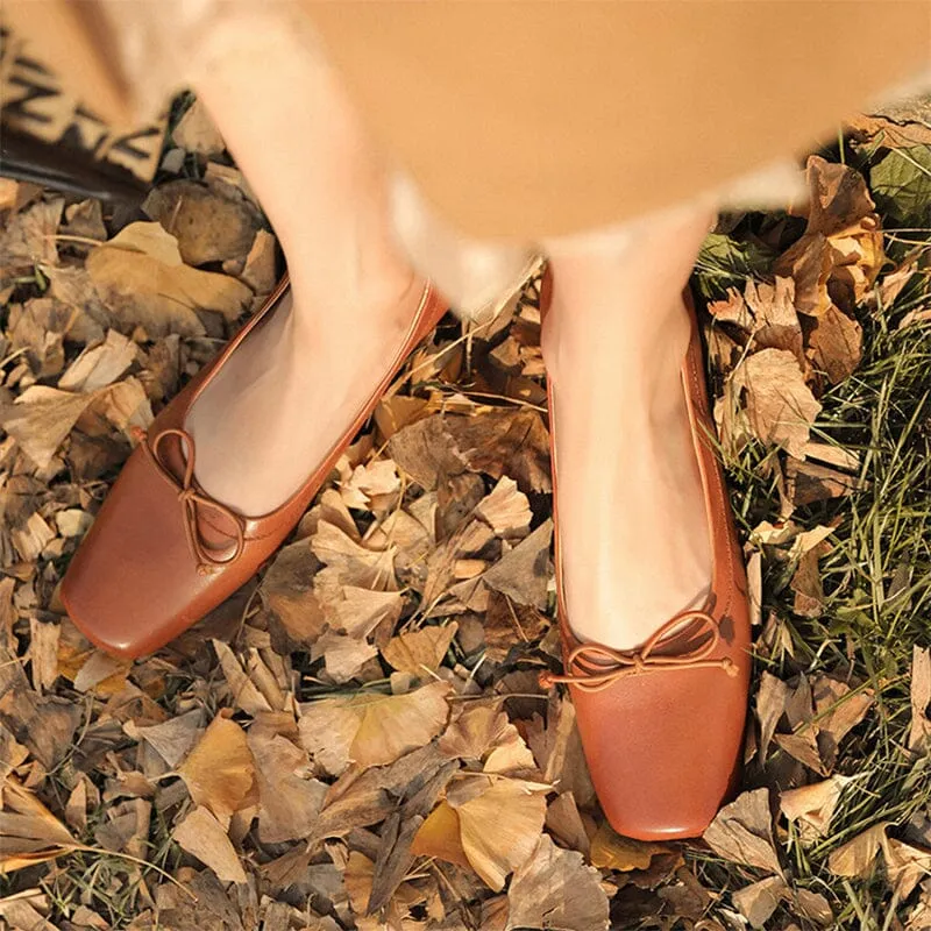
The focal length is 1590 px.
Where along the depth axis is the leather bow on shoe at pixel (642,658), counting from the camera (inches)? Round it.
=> 25 inches
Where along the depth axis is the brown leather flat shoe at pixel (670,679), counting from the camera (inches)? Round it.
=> 26 inches
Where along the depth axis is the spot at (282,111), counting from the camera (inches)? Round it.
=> 21 inches
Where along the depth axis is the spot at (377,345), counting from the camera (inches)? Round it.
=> 26 inches
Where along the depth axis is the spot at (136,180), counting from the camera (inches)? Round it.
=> 31 inches
